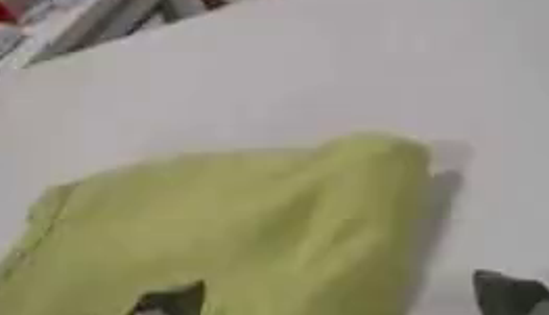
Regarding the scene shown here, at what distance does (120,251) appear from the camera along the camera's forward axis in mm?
394

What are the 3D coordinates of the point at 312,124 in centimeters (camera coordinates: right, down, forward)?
(2.3, -2.0, 40.8)

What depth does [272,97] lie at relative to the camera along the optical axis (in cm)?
46.1

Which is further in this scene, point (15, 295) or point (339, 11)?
point (339, 11)

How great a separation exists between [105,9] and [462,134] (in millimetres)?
763

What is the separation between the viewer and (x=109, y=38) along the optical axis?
1013 mm

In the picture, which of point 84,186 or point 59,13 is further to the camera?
point 59,13

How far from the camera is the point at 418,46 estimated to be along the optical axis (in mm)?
417

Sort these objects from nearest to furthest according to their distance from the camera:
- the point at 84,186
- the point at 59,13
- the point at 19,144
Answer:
1. the point at 84,186
2. the point at 19,144
3. the point at 59,13

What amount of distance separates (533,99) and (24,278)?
30.7cm

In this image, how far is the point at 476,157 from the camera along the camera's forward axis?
31.0 cm

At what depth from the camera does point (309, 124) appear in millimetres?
409

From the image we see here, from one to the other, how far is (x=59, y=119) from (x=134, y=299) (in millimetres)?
323

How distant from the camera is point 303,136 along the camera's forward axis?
1.315ft

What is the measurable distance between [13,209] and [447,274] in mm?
367

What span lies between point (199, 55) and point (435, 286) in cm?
37.6

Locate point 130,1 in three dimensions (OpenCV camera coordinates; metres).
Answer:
(-0.213, -0.233, 1.044)

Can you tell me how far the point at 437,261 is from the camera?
272 mm

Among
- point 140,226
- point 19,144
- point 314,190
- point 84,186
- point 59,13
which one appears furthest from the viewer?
point 59,13

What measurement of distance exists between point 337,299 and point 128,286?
13.4 cm

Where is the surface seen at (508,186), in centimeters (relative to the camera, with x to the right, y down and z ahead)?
(9.9, 1.2, 28.6)

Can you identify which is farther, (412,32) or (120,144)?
(120,144)

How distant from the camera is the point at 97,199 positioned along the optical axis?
1.495ft
